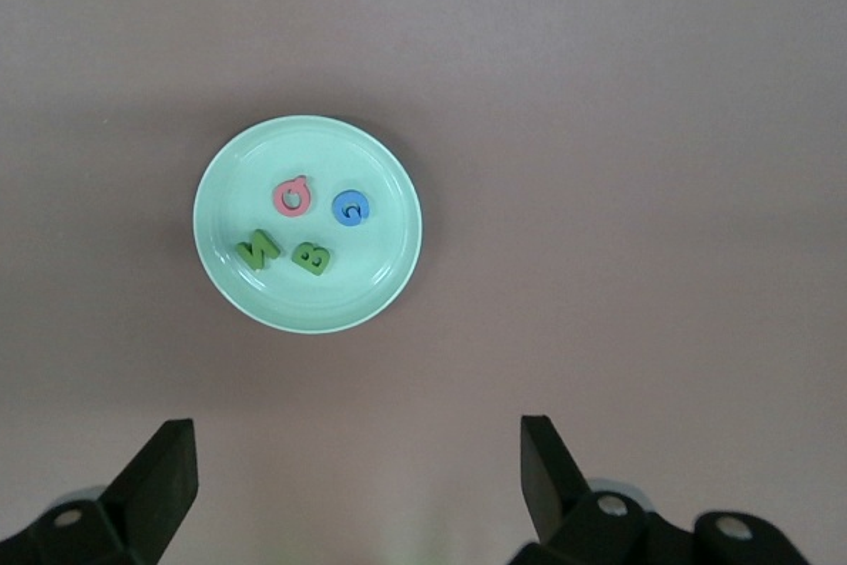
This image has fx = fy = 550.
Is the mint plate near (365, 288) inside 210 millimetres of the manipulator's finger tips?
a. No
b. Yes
a
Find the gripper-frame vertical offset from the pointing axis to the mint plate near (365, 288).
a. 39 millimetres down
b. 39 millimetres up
a
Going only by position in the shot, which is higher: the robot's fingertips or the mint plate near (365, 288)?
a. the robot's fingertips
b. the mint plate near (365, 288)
b
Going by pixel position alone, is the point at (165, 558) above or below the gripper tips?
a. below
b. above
a
